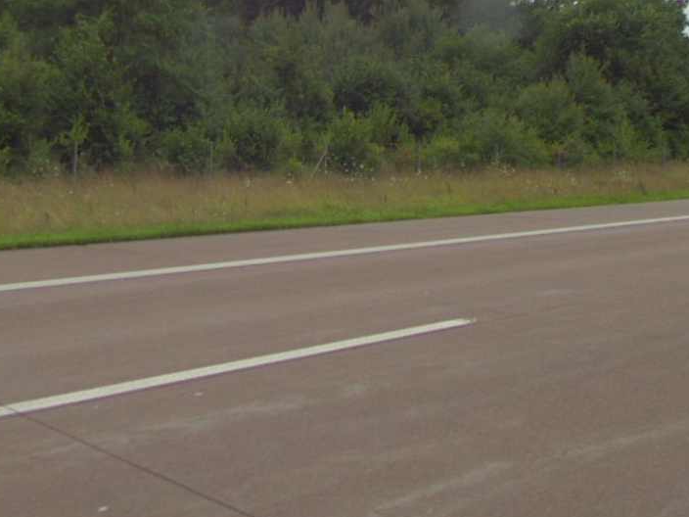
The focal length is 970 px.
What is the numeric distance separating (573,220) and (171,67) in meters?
18.9

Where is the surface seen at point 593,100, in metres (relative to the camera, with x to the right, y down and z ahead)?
(13.37, -8.39, 55.05)

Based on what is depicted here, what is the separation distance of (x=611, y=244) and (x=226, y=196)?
35.4 feet

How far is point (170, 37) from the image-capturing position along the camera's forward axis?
3449 centimetres

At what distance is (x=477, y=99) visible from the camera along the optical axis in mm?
50430

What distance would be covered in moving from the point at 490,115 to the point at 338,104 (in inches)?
270

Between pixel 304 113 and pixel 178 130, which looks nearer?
pixel 178 130

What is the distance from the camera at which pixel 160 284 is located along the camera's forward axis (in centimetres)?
966

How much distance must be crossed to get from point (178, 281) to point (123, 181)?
16591 mm

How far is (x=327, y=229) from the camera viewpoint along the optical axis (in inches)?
626

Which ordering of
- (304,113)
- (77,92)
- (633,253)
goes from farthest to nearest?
(304,113) > (77,92) > (633,253)

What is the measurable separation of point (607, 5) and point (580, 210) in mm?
48719

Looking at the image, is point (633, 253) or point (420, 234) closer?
point (633, 253)

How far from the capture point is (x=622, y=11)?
63718 mm

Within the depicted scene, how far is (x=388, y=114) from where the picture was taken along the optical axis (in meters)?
41.8

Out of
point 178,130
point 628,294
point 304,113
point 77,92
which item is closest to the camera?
point 628,294

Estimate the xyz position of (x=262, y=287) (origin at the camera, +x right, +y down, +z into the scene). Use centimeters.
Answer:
(-82, 27, 972)

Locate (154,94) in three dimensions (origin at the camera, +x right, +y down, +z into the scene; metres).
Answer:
(-6.93, -5.70, 34.54)

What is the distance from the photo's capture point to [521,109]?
5166 cm

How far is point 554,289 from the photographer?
33.7 feet

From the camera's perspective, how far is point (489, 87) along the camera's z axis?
170ft

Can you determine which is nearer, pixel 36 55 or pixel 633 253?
pixel 633 253

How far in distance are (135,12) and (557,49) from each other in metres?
38.0
